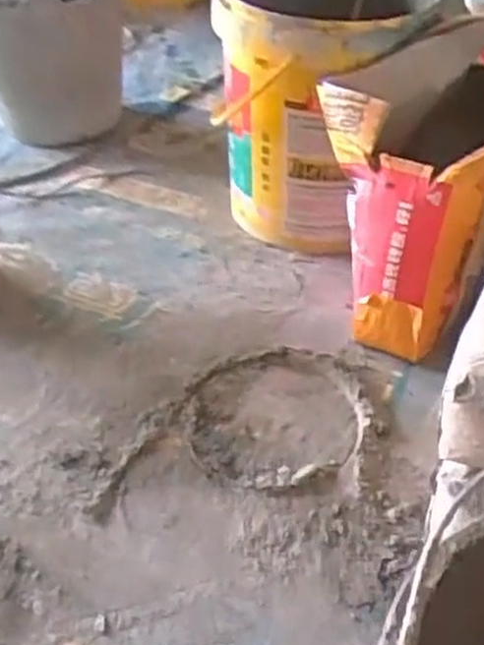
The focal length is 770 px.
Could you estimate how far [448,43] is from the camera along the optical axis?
3.315 ft

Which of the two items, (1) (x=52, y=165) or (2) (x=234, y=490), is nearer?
(2) (x=234, y=490)

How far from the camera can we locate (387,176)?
874 millimetres

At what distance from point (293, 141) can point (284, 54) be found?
122 mm

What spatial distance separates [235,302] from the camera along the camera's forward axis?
107.6 centimetres

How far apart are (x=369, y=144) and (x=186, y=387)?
0.35 meters

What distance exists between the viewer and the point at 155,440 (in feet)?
2.87

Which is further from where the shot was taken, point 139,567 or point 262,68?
point 262,68

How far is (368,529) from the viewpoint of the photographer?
790 millimetres

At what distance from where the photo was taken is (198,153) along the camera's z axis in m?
1.36

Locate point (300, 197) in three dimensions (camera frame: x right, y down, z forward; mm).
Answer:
(82, -172, 1093)

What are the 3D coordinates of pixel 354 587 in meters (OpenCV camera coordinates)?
(0.112, 0.263, 0.734)

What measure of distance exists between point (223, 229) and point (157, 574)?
594 millimetres

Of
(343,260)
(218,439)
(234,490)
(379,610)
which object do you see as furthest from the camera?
(343,260)

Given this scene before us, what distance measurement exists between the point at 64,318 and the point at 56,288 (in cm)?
7.2

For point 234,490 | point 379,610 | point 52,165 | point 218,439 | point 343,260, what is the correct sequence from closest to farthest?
point 379,610 < point 234,490 < point 218,439 < point 343,260 < point 52,165

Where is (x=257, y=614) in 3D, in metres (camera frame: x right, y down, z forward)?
(0.014, 0.282, 0.715)

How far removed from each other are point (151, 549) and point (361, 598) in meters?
0.22

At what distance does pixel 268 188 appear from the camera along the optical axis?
1.10 m

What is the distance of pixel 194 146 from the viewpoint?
4.510 ft

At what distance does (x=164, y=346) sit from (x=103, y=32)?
0.51 meters

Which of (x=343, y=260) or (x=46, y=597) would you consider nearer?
(x=46, y=597)

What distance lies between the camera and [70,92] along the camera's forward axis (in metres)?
1.29
